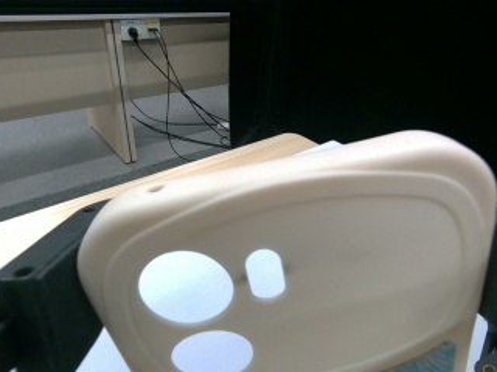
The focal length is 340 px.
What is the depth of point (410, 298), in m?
0.078
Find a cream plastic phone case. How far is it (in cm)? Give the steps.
Location: (294, 264)
Edge pixels: (79, 251), (488, 251)
Size in the image = 488 - 79 = 409 px
Actual size ≈ 8.8 cm
Distance = focal length * actual size / size in the image = 340 * 8.8 / 409 = 7.3 cm
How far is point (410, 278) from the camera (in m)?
0.076
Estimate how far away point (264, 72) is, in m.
1.355
